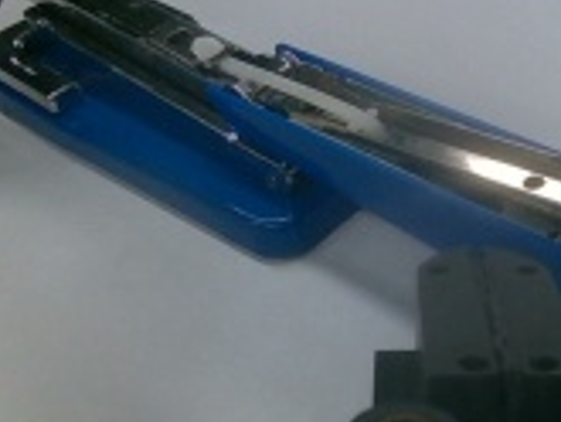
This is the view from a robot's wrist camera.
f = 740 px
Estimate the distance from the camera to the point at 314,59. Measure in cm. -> 18.2
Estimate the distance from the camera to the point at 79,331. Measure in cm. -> 17.3
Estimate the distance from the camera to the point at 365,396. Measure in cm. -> 14.7
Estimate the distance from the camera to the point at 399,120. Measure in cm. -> 15.7
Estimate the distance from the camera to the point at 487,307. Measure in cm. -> 7.7
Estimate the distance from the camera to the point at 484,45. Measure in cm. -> 23.6
